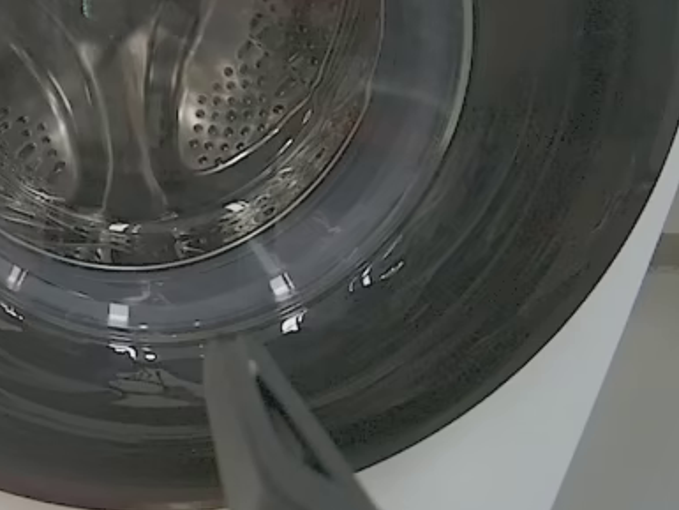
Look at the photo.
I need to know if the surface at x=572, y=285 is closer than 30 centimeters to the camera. No.
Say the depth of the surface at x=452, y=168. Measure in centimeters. 46.2
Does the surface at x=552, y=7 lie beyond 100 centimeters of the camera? No.
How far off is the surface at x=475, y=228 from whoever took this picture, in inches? 18.5
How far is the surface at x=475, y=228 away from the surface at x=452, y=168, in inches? 1.3
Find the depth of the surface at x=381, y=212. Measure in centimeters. 48.6
